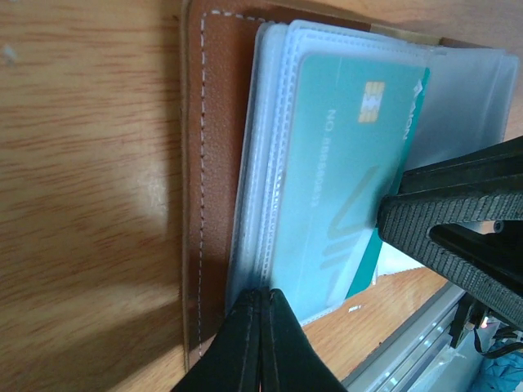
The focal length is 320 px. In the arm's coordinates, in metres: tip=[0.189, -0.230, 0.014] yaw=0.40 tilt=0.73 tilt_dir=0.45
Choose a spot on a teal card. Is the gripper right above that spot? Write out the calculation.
Teal card: at (358, 105)
Where the gripper would land: (244, 293)
Error right in the image: about 0.028 m
Error up in the image: about 0.056 m
Image right, in the arm's axes = (cos(yaw), sin(yaw)) = (cos(0.40), sin(0.40)) = (0.921, 0.389)
Image up, in the arm's axes = (-sin(yaw), cos(yaw)) = (-0.389, 0.921)
Move = error right * image right + error up * image up = 0.028 * (0.921, 0.389) + 0.056 * (-0.389, 0.921) = (0.004, 0.062) m
Goal = tip + move = (0.189, -0.230) + (0.004, 0.062) = (0.193, -0.168) m
Length of the move = sqrt(0.004^2 + 0.062^2) = 0.062 m
Lined up (within 0.02 m)? 0.062 >= 0.02, so no
